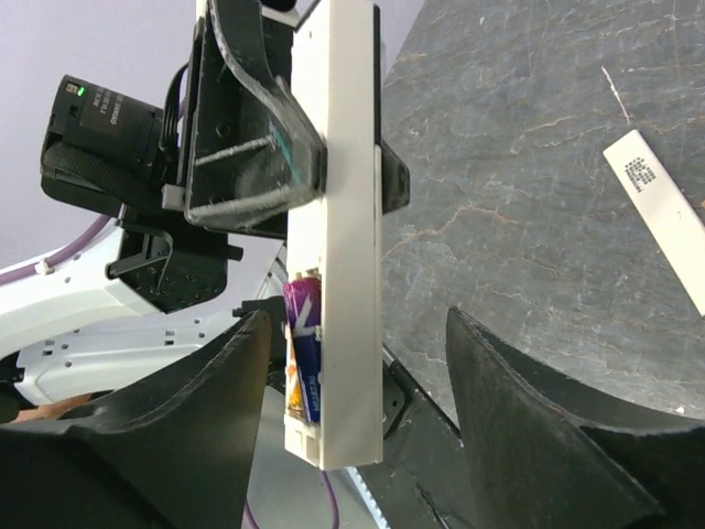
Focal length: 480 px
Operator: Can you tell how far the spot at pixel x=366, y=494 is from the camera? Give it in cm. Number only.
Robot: 47.9
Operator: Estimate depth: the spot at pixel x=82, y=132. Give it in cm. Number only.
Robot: 25.0
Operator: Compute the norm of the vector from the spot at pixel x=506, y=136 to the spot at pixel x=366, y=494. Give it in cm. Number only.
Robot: 38.7
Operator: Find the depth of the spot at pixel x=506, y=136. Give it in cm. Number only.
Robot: 47.3
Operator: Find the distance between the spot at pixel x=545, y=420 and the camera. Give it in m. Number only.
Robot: 0.070
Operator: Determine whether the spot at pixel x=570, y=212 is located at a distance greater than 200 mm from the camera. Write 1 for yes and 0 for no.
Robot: 1
